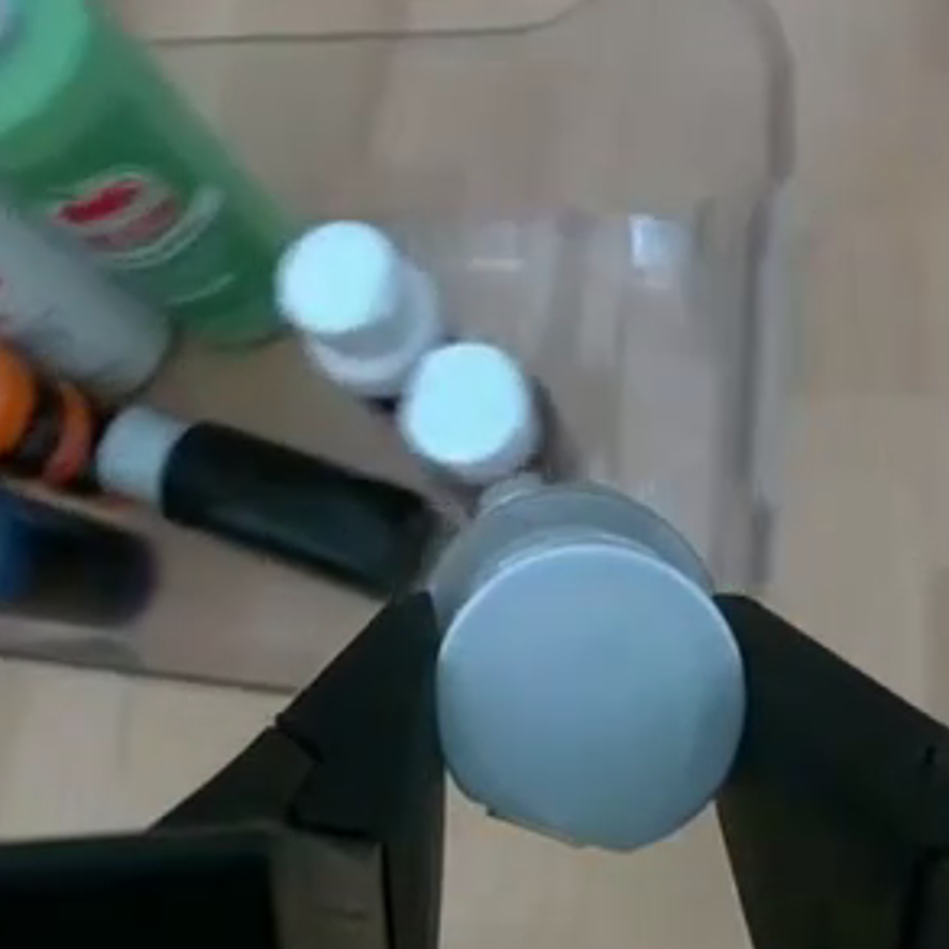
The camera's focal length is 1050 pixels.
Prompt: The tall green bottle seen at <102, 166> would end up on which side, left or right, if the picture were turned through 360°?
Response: Left.

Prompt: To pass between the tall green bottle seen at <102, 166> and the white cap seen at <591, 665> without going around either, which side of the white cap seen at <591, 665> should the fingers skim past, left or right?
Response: Left.

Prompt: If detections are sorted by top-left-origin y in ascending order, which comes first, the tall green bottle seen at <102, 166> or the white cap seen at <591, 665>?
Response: The tall green bottle.

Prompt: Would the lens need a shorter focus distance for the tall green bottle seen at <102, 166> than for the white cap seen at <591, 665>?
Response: No.

